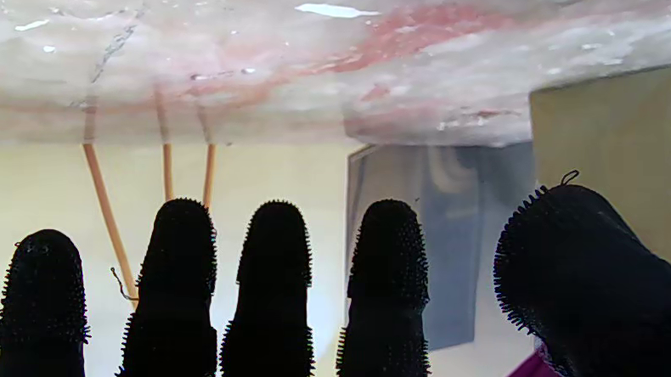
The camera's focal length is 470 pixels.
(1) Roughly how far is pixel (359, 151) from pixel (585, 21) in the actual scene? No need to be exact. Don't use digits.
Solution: Forty-nine centimetres
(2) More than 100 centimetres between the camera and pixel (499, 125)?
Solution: No
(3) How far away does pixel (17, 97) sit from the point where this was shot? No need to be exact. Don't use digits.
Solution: Twenty-nine centimetres
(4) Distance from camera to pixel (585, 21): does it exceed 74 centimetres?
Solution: No
